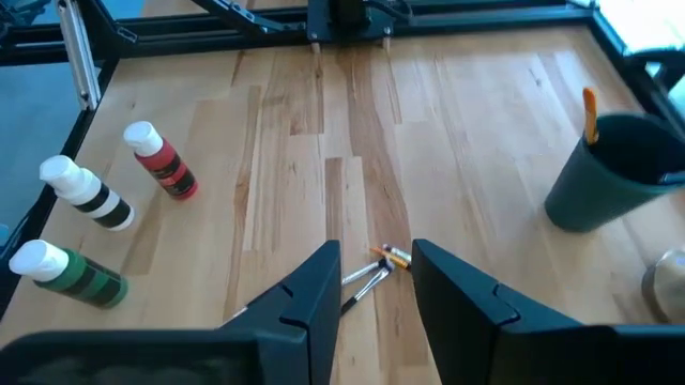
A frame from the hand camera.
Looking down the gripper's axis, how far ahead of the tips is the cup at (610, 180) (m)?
0.159 m in the pointing direction.
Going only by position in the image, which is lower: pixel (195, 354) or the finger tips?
Pixel (195, 354) is lower in the image.
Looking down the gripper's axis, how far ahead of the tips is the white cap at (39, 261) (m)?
0.124 m in the pointing direction.
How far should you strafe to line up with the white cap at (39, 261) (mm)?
From here, 242 mm left.
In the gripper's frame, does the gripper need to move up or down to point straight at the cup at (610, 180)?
Shift down.
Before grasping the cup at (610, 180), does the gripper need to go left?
no
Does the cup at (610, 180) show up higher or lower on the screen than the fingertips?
In the picture, the cup at (610, 180) appears higher than the fingertips.
